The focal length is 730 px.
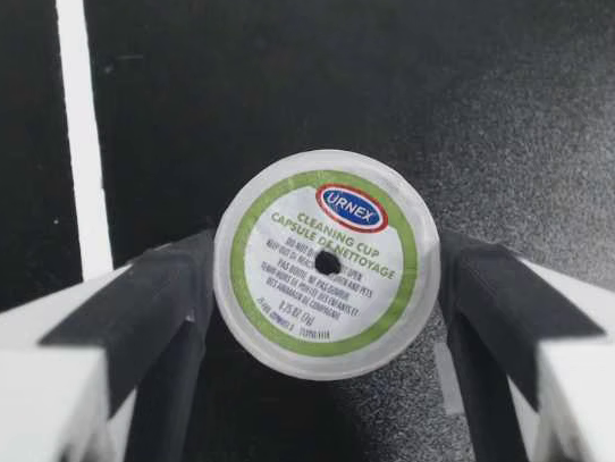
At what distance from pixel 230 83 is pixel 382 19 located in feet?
0.179

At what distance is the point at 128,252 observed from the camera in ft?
0.743

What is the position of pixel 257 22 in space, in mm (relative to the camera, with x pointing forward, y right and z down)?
(239, -17, -69)

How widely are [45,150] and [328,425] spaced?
0.405ft

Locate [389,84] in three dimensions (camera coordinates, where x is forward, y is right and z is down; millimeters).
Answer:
(234, 27, -48)

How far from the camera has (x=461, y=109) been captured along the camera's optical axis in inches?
9.12

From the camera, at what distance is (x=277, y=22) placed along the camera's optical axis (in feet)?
0.783

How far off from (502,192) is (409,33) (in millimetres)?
61

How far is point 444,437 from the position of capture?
8.42 inches

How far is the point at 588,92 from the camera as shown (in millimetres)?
231

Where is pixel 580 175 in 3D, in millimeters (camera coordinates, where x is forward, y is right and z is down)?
(227, 87, -18)

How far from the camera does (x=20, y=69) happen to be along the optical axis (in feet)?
0.783

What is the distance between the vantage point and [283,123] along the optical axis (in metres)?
0.233

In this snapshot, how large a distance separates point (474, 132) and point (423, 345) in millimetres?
70

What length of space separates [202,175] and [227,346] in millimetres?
54

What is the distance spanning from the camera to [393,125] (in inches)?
9.11

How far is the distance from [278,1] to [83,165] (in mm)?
83

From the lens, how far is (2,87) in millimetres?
238
